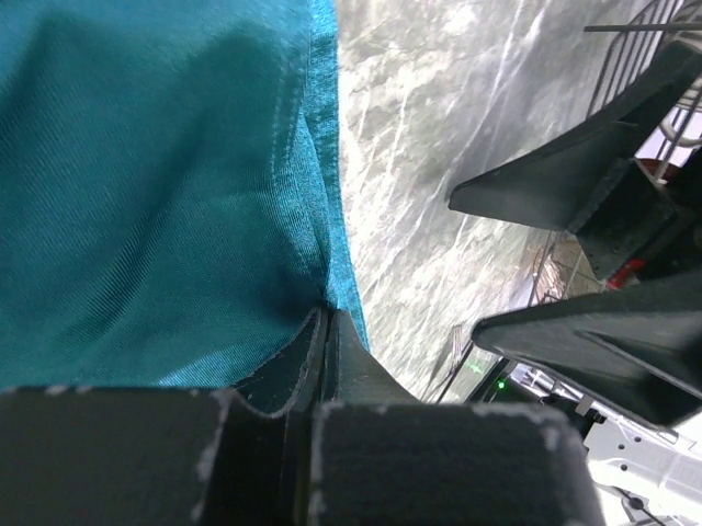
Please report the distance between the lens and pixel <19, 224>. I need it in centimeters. 8.9 centimeters
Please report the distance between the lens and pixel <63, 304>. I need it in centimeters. 10.3 centimeters
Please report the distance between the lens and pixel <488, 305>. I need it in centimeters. 40.9 centimeters
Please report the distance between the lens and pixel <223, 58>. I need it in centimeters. 10.2 centimeters
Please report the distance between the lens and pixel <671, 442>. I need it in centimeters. 44.6 centimeters
